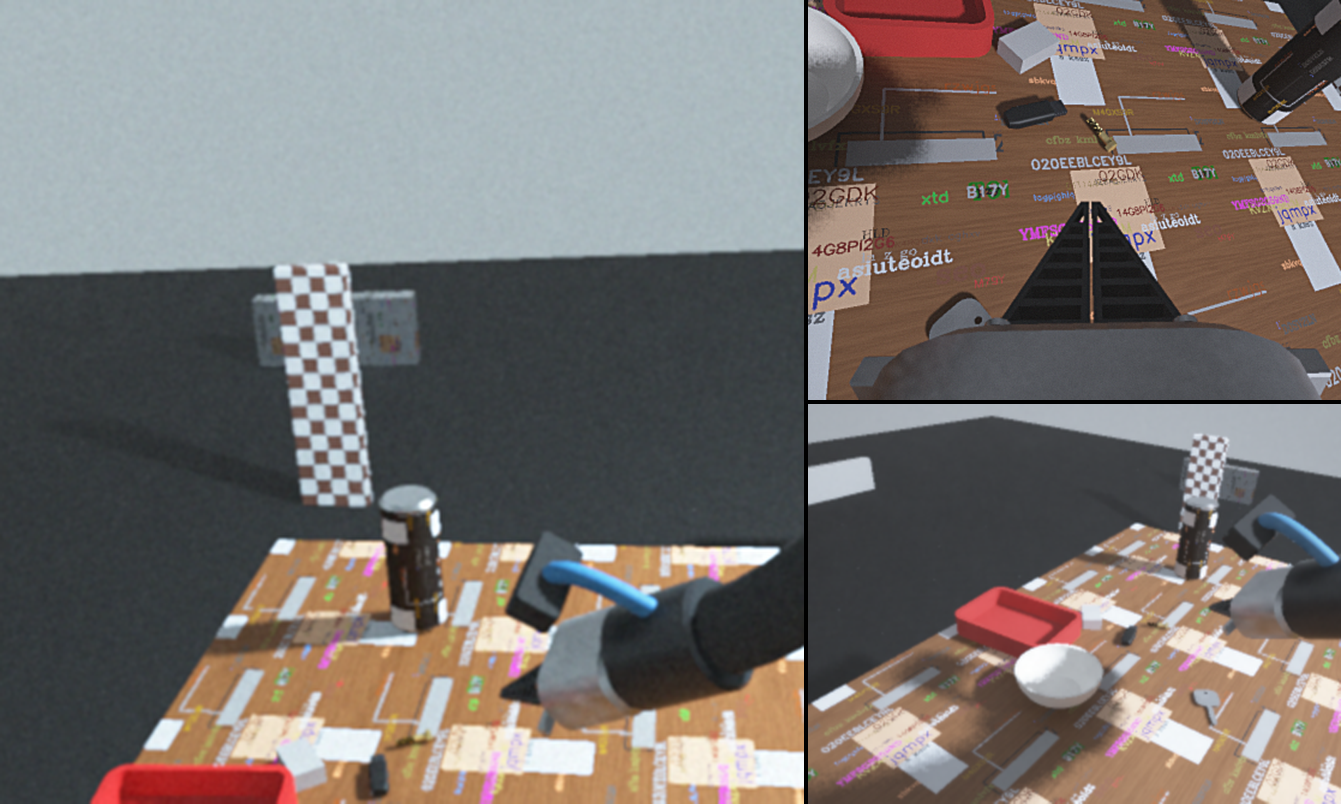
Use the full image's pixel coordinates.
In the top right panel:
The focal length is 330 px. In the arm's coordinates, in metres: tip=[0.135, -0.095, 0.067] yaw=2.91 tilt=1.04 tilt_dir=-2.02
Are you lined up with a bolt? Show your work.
Bolt: at (1102, 135)
Spot straight below the gripper: (1039, 260)
Gap right in the image ≈ 0.042 m
Gap up in the image ≈ 0.095 m
Image right, in the arm's axes = (cos(yaw), sin(yaw)) = (cos(2.91), sin(2.91)) = (-0.973, 0.230)
Image up, in the arm's axes = (-sin(yaw), cos(yaw)) = (-0.230, -0.973)
Move = gap right × image right + gap up × image up = 0.042 × (-0.973, 0.230) + 0.095 × (-0.230, -0.973) = (-0.063, -0.083) m
Goal = tip + move = (0.135, -0.095) + (-0.063, -0.083) = (0.072, -0.178) m
Distance to move = √((-0.063)² + (-0.083)²) = 0.104 m
Lined up (within 0.02 m)? 0.104 ≥ 0.02, so no
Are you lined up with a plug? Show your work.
Plug: at (1034, 113)
Spot straight below the gripper: (1039, 260)
Gap right in the image ≈ -0.012 m
Gap up in the image ≈ 0.101 m
Image right, in the arm's axes = (cos(yaw), sin(yaw)) = (cos(2.91), sin(2.91)) = (-0.973, 0.230)
Image up, in the arm's axes = (-sin(yaw), cos(yaw)) = (-0.230, -0.973)
Move = gap right × image right + gap up × image up = -0.012 × (-0.973, 0.230) + 0.101 × (-0.230, -0.973) = (-0.012, -0.101) m
Goal = tip + move = (0.135, -0.095) + (-0.012, -0.101) = (0.123, -0.196) m
Distance to move = √((-0.012)² + (-0.101)²) = 0.102 m
Lined up (within 0.02 m)? 0.102 ≥ 0.02, so no
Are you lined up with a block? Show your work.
Block: at (1028, 45)
Spot straight below the gripper: (1039, 260)
Gap right in the image ≈ -0.022 m
Gap up in the image ≈ 0.161 m
Image right, in the arm's axes = (cos(yaw), sin(yaw)) = (cos(2.91), sin(2.91)) = (-0.973, 0.230)
Image up, in the arm's axes = (-sin(yaw), cos(yaw)) = (-0.230, -0.973)
Move = gap right × image right + gap up × image up = -0.022 × (-0.973, 0.230) + 0.161 × (-0.230, -0.973) = (-0.016, -0.162) m
Goal = tip + move = (0.135, -0.095) + (-0.016, -0.162) = (0.119, -0.257) m
Distance to move = √((-0.016)² + (-0.162)²) = 0.163 m
Lined up (within 0.02 m)? 0.163 ≥ 0.02, so no
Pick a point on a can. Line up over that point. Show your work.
Can: at (1324, 51)
Spot straight below the gripper: (1039, 260)
Gap right in the image ≈ 0.203 m
Gap up in the image ≈ 0.157 m
Image right, in the arm's axes = (cos(yaw), sin(yaw)) = (cos(2.91), sin(2.91)) = (-0.973, 0.230)
Image up, in the arm's axes = (-sin(yaw), cos(yaw)) = (-0.230, -0.973)
Move = gap right × image right + gap up × image up = 0.203 × (-0.973, 0.230) + 0.157 × (-0.230, -0.973) = (-0.234, -0.106) m
Goal = tip + move = (0.135, -0.095) + (-0.234, -0.106) = (-0.099, -0.201) m
Distance to move = √((-0.234)² + (-0.106)²) = 0.257 m
Lined up before the move (within 0.02 m)? 0.257 ≥ 0.02, so no
